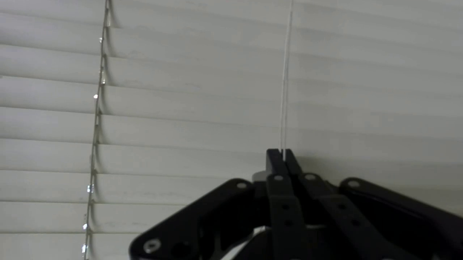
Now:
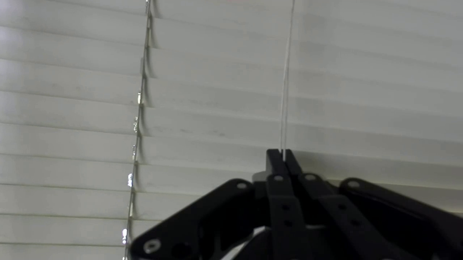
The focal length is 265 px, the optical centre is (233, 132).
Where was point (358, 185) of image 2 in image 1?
on the gripper
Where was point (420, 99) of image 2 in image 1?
[379, 171]
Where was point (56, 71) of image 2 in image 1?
[5, 173]
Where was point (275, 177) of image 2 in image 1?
on the gripper
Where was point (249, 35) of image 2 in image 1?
[204, 122]
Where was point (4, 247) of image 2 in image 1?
out of view
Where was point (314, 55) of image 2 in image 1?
[271, 136]
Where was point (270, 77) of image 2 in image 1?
[227, 162]
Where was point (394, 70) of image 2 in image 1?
[351, 145]
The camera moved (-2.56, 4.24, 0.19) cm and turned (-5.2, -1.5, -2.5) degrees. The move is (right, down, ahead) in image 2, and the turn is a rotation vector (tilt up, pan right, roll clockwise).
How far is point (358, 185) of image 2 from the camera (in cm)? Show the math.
In image 1: it moves with the camera, so can't triangulate
Estimated depth ~ 11.9 cm
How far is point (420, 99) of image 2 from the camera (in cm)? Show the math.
In image 1: (379, 171)
Lens distortion: small
Corrected for the turn = (379, 171) rotated by (5.2, 1.5, 2.5) degrees = (385, 154)
Disparity in y = 154 - 99 = 55 px
Pixels from centre = 154 - 132 = 22 px
Depth = (focal length * move down - pixels from centre * move ahead) / disparity = (265 * 4.24 - 22 * 0.19) / 55 = (1123.6 - 4.18) / 55 = 1119.42 / 55 = 20.4 cm
